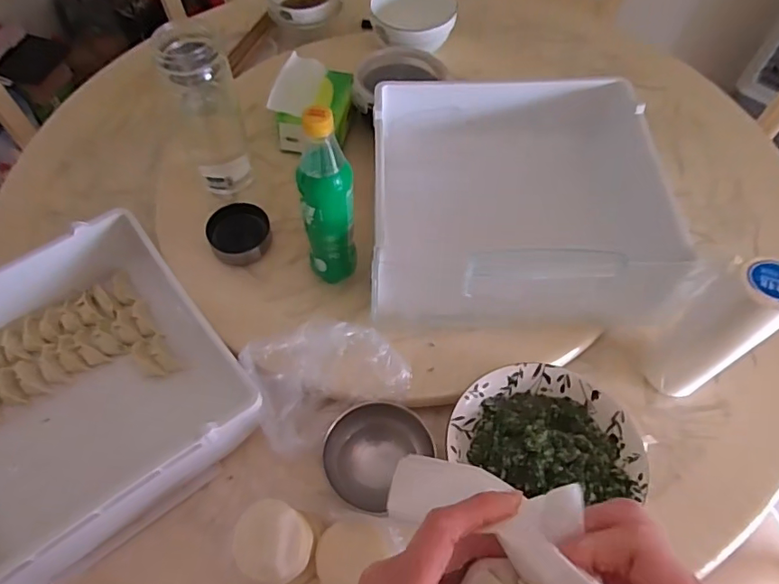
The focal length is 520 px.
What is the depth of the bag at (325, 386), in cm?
59.5
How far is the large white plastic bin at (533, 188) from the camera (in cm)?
69.2
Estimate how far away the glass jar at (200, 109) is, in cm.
70.6
